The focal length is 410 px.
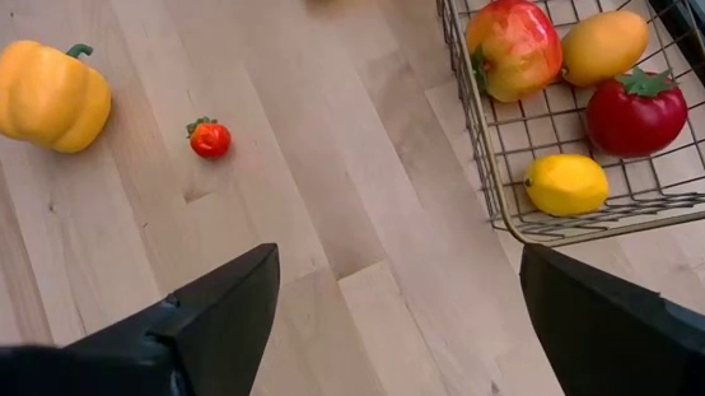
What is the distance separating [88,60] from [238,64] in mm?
142

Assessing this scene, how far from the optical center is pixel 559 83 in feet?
1.244

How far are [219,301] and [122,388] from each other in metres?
0.025

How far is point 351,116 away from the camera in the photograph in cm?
37.8

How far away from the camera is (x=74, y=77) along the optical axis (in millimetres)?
330

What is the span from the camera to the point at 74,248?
0.364 metres

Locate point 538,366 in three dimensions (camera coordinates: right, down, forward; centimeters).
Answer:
(15.5, 14.0, 34.0)

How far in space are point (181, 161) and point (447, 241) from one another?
24.6cm

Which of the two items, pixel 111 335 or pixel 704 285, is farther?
pixel 704 285

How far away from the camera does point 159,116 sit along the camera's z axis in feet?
1.255

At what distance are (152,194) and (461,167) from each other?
0.275m

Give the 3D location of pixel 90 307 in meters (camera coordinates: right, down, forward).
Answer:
(-0.221, 0.093, 0.356)

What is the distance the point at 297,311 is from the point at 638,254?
0.985 ft

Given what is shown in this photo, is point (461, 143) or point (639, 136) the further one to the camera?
point (461, 143)

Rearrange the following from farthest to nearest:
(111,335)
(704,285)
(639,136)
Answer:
1. (704,285)
2. (639,136)
3. (111,335)

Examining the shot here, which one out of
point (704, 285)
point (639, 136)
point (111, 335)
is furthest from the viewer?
point (704, 285)

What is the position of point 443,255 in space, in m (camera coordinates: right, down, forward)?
(0.079, 0.049, 0.356)

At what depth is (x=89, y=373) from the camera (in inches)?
1.81

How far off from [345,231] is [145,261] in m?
0.174

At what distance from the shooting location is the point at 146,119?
15.05 inches

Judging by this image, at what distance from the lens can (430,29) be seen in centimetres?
39.1

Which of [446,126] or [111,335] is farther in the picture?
[446,126]

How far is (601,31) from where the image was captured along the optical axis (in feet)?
1.090
